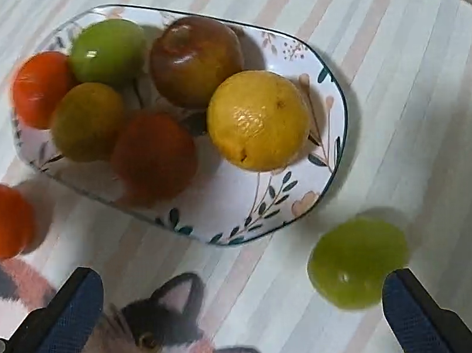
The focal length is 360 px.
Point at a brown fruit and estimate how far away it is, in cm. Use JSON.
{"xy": [196, 54], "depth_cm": 21.5}
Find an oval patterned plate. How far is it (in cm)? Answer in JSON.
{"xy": [229, 205], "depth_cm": 24.0}
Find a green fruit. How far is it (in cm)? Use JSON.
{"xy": [353, 258], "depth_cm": 19.0}
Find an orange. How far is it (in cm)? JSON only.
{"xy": [1, 218], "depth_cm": 23.1}
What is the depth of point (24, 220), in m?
0.247
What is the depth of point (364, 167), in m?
0.247
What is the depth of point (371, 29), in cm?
27.3
